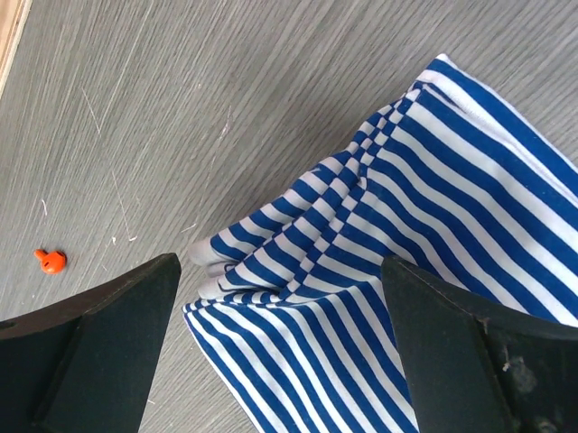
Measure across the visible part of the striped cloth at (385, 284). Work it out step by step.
True span ≈ 16.8 cm
Opposite edges: (236, 399), (557, 152)
Span in pixels = √((557 - 236)² + (399 - 152)²) = 405 px
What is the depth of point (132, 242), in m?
0.22
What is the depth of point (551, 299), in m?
0.12
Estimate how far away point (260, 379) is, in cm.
16.8
